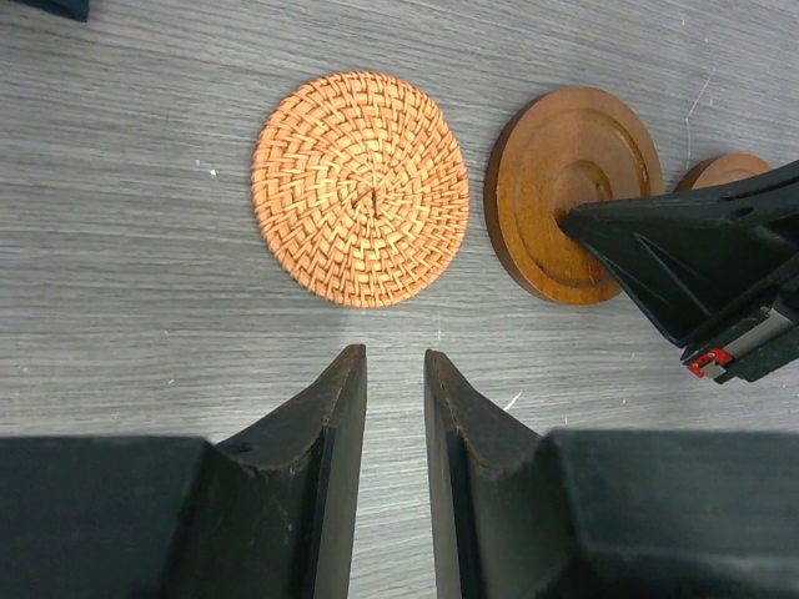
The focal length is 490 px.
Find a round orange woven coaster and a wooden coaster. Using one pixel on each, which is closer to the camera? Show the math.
Round orange woven coaster: pixel (362, 186), depth ≈ 20.6 cm
Wooden coaster: pixel (576, 149), depth ≈ 24.3 cm
Compare the depths: 20.6 < 24.3
Closer to the camera: round orange woven coaster
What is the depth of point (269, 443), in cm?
7.6
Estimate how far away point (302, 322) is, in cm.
20.7
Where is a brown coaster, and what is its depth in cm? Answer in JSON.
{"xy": [730, 167], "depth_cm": 28.6}
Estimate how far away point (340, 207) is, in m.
0.204
